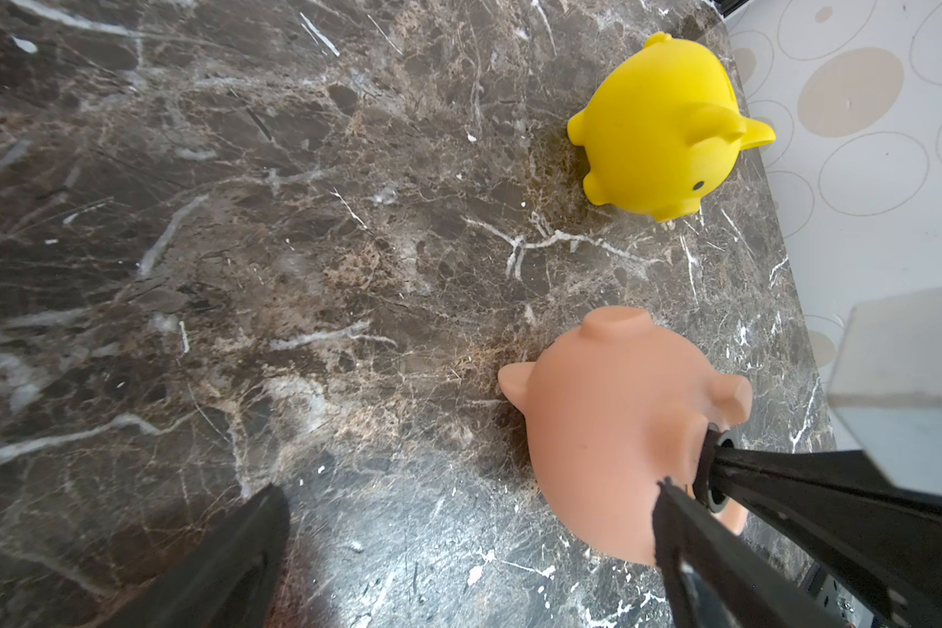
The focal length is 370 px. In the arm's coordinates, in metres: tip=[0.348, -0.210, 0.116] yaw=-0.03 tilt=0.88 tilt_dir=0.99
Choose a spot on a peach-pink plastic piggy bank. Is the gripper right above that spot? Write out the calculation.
Peach-pink plastic piggy bank: at (621, 394)
Where the gripper would land: (355, 455)
Offset right in the picture ~ 0.092 m
Offset up in the picture ~ 0.028 m
Picture right, in the arm's axes = (cos(yaw), sin(yaw)) = (cos(-0.03), sin(-0.03)) = (1.000, -0.030)
Picture up, in the arm's axes = (-sin(yaw), cos(yaw)) = (0.030, 1.000)
Move = offset right * picture right + offset up * picture up = 0.092 * (1.000, -0.030) + 0.028 * (0.030, 1.000) = (0.093, 0.025) m
Target = tip + move = (0.348, -0.210) + (0.093, 0.025) = (0.441, -0.185) m
Length of the move = sqrt(0.093**2 + 0.025**2) = 0.096 m
Lined up (within 0.02 m)? 0.096 >= 0.02, so no
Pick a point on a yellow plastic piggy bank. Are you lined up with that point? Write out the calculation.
Yellow plastic piggy bank: at (661, 127)
Where the gripper would land: (355, 455)
Offset right in the picture ~ 0.168 m
Offset up in the picture ~ 0.191 m
Picture right, in the arm's axes = (cos(yaw), sin(yaw)) = (cos(-0.03), sin(-0.03)) = (1.000, -0.030)
Picture up, in the arm's axes = (-sin(yaw), cos(yaw)) = (0.030, 1.000)
Move = offset right * picture right + offset up * picture up = 0.168 * (1.000, -0.030) + 0.191 * (0.030, 1.000) = (0.174, 0.186) m
Target = tip + move = (0.348, -0.210) + (0.174, 0.186) = (0.522, -0.024) m
Length of the move = sqrt(0.174**2 + 0.186**2) = 0.255 m
Lined up (within 0.02 m)? 0.255 >= 0.02, so no
